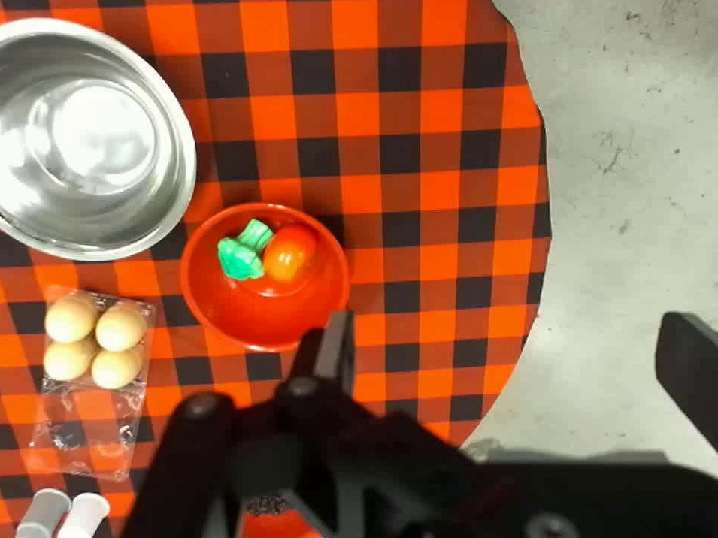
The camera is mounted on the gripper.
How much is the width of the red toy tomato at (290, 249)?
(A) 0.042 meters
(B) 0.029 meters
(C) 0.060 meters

(A) 0.042 meters

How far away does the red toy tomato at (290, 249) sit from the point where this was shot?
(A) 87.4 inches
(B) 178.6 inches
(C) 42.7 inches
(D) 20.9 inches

(D) 20.9 inches

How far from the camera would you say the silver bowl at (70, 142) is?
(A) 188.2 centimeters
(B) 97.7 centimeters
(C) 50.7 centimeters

(C) 50.7 centimeters

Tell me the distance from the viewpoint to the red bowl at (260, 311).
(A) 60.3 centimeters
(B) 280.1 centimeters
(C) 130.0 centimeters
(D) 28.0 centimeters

(A) 60.3 centimeters

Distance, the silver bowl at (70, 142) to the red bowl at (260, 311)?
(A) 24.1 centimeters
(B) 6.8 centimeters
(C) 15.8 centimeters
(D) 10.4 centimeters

(A) 24.1 centimeters

